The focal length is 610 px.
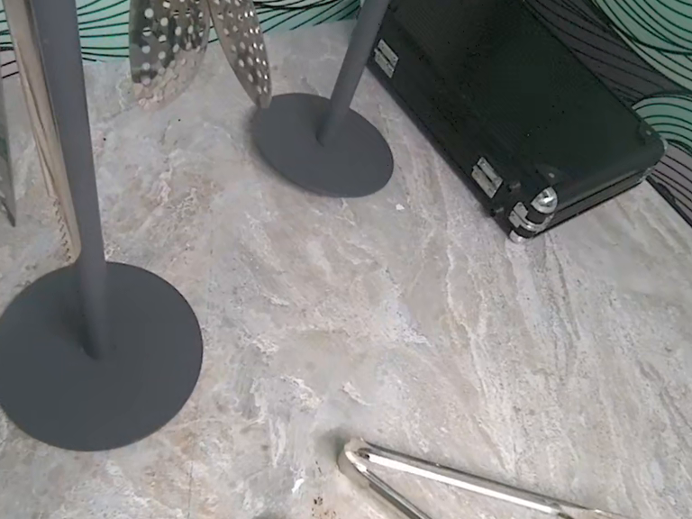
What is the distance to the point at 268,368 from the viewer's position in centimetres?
45.4

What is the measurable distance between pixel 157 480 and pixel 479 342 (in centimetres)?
28.1

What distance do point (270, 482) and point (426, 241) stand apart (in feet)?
0.863

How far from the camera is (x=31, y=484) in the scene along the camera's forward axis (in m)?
0.365

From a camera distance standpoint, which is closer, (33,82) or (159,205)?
(33,82)

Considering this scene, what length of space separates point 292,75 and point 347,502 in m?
0.427

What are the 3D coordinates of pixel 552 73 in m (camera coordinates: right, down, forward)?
(0.221, -0.184, 0.668)

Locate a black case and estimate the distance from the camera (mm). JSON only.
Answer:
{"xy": [512, 104], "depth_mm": 616}

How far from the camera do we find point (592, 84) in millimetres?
677

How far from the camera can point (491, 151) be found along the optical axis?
0.595 m

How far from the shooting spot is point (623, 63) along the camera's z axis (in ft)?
2.598

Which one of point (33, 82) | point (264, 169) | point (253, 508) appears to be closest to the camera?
point (33, 82)

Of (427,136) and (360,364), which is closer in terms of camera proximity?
(360,364)

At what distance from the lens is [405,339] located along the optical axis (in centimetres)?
50.1

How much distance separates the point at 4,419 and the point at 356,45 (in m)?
0.389

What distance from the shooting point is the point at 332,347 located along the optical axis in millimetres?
479

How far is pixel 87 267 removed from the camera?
339 millimetres

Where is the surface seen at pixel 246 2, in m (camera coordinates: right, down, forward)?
(-0.036, -0.085, 0.221)
